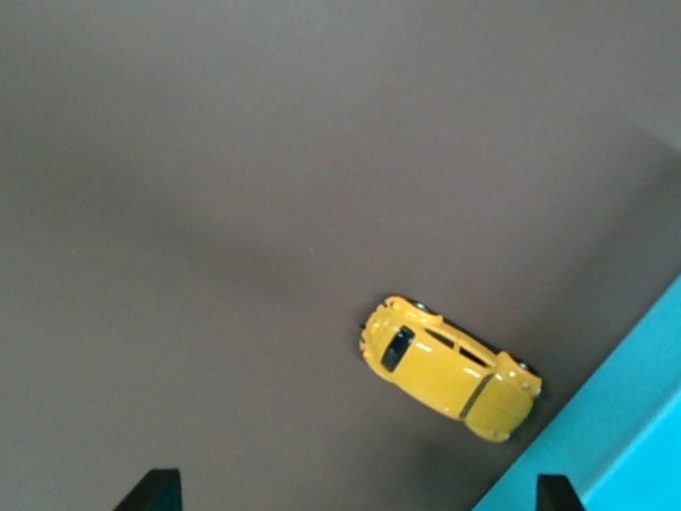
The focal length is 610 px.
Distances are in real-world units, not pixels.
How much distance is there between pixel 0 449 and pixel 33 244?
0.452ft

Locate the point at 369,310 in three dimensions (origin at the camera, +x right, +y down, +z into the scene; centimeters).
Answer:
(1.7, 3.2, 35.2)

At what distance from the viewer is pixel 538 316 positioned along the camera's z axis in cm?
33.8

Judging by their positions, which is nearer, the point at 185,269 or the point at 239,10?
the point at 239,10

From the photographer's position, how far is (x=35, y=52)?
1.183 ft

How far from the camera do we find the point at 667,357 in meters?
0.265

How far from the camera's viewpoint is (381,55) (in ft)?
1.078

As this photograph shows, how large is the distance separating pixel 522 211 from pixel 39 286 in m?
0.290

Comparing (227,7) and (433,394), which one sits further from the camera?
(227,7)

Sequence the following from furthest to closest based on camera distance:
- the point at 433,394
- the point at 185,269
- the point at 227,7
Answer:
the point at 185,269 → the point at 227,7 → the point at 433,394

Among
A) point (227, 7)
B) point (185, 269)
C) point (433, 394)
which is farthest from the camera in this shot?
point (185, 269)

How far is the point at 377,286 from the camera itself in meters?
0.350

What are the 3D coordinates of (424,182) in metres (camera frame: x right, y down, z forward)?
(0.047, -0.041, 0.336)

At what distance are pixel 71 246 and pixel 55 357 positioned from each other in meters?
0.071

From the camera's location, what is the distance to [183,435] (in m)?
0.384

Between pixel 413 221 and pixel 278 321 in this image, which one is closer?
pixel 413 221

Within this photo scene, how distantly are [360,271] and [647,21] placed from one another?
0.673 feet

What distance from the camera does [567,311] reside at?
0.334 meters

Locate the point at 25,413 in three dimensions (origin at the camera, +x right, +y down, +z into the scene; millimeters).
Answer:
(-197, 100, 399)

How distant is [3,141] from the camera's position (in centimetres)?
37.2

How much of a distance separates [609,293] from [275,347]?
0.197 m

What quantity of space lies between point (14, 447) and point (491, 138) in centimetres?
35.4

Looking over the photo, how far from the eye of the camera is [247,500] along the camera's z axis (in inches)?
15.15
